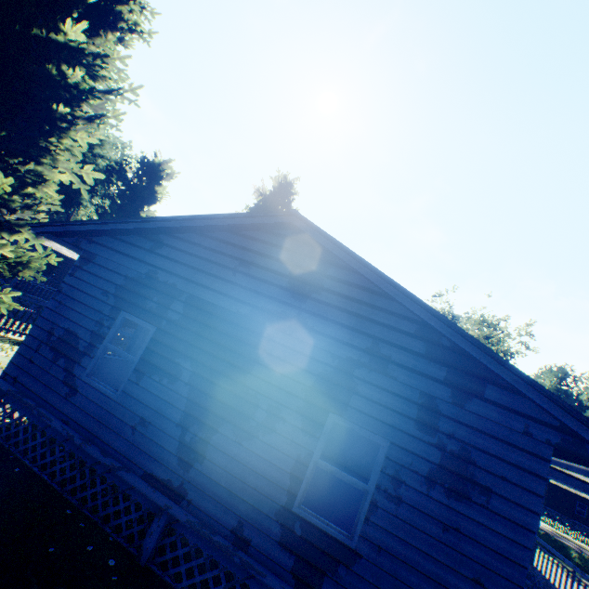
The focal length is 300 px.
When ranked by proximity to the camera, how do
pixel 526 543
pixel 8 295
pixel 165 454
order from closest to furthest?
1. pixel 526 543
2. pixel 165 454
3. pixel 8 295

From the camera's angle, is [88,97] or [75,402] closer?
[75,402]

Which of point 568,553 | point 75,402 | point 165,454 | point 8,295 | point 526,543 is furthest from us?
point 568,553

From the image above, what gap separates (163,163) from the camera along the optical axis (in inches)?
1481

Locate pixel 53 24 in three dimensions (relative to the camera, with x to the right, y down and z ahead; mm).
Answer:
(-6418, -7192, 7885)

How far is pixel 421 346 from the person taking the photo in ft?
16.9

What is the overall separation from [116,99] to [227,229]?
823 centimetres

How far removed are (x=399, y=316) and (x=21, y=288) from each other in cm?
2757

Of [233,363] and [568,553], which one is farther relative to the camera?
[568,553]

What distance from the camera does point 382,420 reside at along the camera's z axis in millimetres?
4895

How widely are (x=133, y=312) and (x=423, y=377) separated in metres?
6.03

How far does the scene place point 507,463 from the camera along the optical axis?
438 cm

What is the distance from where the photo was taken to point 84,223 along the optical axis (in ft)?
22.8

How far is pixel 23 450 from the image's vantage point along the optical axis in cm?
634

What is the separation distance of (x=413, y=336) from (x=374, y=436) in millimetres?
1789

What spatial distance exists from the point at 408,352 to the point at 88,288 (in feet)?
23.7

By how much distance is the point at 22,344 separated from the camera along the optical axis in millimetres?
6942

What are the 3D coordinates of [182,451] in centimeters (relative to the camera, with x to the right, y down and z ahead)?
(-203, 285, 539)

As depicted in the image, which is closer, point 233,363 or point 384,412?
point 384,412

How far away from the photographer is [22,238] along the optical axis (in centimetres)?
800

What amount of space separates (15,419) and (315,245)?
7.45 meters

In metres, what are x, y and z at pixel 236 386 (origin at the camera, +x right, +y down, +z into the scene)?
(-1.09, 1.73, 5.58)

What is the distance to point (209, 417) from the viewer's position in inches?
216
